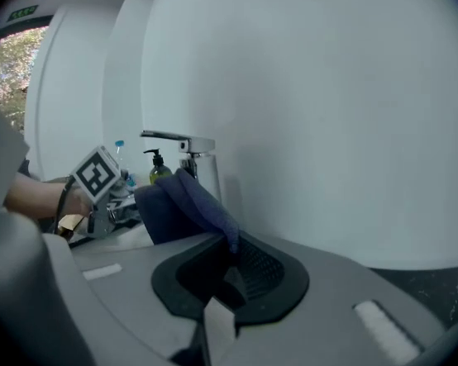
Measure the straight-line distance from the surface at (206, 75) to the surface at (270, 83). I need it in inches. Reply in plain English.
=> Straight-line distance, the surface at (206, 75) to the surface at (270, 83): 5.8 in.
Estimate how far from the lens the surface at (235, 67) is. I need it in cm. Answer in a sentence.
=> The camera sees the surface at (235, 67) at a depth of 15.6 cm.
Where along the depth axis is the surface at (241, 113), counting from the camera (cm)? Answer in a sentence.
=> The distance from the camera to the surface at (241, 113) is 17.8 cm.
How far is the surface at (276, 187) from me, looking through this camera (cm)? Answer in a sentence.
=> The distance from the camera to the surface at (276, 187) is 18.0 cm.
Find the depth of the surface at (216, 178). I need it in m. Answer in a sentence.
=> The estimated depth of the surface at (216, 178) from the camera is 0.190 m.
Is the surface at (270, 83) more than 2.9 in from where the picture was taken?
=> yes
